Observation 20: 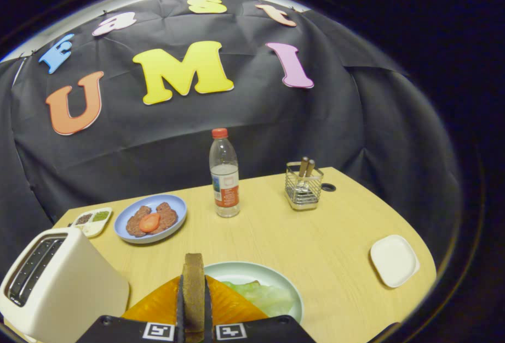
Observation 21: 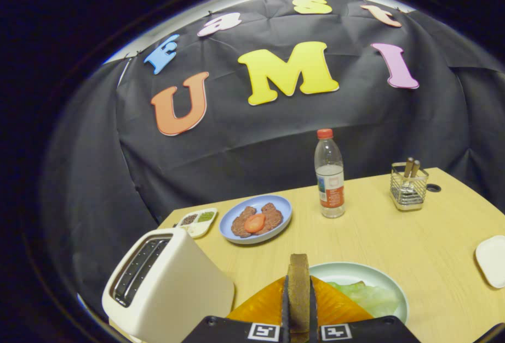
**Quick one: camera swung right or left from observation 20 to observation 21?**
left

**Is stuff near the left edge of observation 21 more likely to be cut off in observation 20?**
yes

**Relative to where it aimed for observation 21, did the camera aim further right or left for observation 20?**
right

